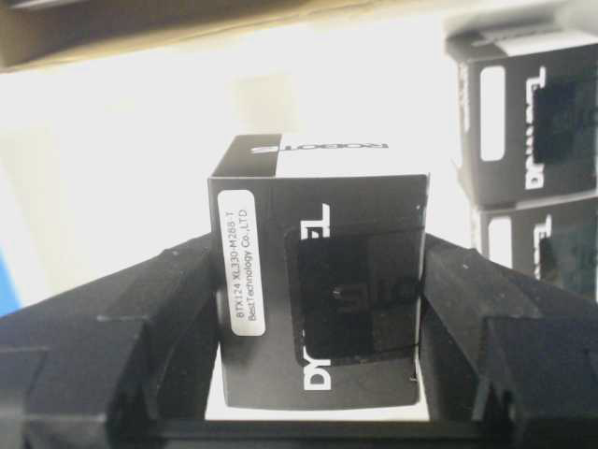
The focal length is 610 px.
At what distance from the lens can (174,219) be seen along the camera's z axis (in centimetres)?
29.6

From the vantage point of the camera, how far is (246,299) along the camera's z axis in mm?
138

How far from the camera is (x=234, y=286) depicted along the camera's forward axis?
0.451ft

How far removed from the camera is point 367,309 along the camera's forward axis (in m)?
0.137

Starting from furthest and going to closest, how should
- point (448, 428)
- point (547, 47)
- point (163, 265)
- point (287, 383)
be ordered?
point (547, 47)
point (287, 383)
point (163, 265)
point (448, 428)

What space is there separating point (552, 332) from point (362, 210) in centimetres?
4.9

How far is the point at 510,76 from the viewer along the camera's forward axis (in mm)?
209

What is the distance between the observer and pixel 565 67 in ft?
0.683

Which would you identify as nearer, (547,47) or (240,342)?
(240,342)

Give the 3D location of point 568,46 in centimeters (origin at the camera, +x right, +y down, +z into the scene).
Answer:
(9.3, -6.4, 20.7)

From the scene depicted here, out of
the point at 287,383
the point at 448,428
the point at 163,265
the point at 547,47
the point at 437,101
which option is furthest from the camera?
the point at 437,101

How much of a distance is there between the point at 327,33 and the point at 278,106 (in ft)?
0.122

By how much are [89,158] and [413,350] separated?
19.8cm

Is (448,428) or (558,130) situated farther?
(558,130)

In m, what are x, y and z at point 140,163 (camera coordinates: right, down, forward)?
(-0.072, -0.033, 0.284)

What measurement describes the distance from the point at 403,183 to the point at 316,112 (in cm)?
15.2

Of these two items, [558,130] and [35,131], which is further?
[35,131]

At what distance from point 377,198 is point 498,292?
0.033 meters

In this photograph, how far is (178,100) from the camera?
27.0cm

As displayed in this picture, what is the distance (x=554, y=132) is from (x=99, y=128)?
19.1 centimetres

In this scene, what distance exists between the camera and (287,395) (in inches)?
5.82

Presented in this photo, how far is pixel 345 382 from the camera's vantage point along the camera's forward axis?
145 millimetres

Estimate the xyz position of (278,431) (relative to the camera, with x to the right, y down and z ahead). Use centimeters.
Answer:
(-0.2, 2.5, 7.6)
